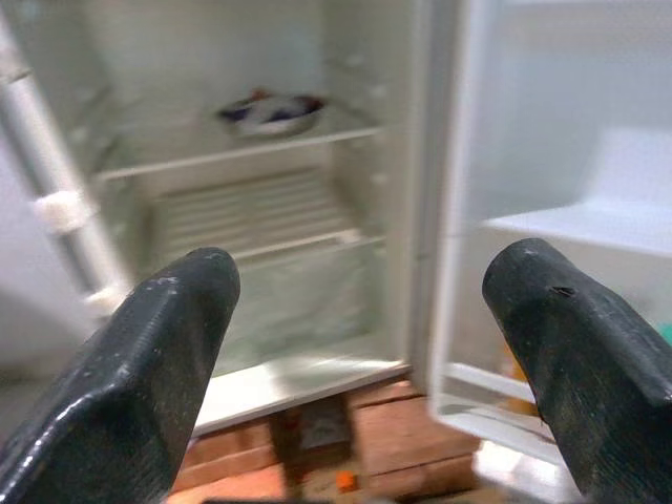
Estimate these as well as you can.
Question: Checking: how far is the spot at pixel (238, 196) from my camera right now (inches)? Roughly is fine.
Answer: 31

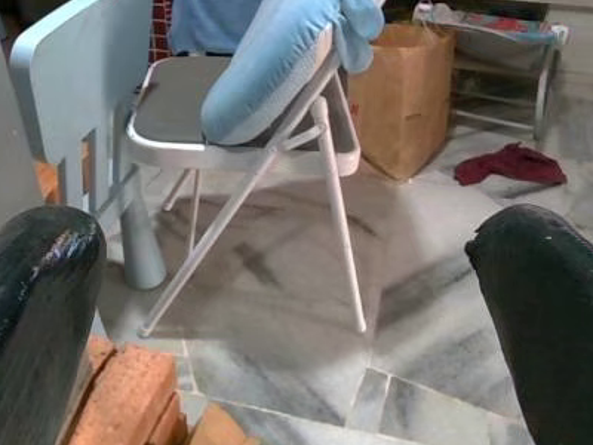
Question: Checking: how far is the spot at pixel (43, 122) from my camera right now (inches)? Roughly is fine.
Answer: 27

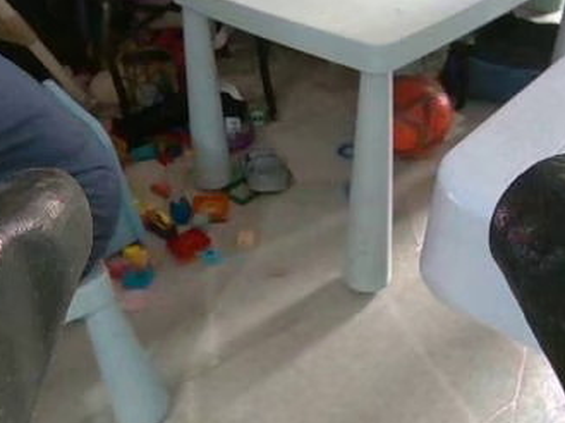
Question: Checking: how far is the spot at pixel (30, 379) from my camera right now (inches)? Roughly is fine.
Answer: 3

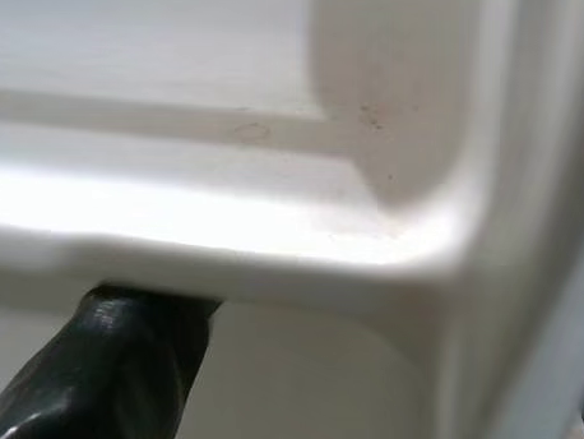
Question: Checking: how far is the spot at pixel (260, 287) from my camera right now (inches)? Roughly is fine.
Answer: 3

